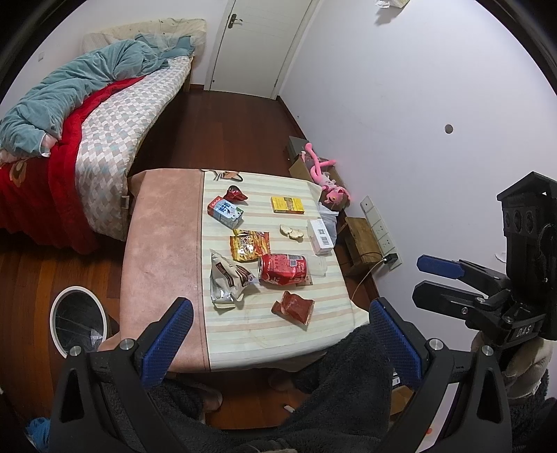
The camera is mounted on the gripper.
A straight line from the flat crinkled red wrapper at [294, 306] to the table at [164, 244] would be 32.7 centimeters long.
The real width of the dented red can is roughly 7.1 centimeters.
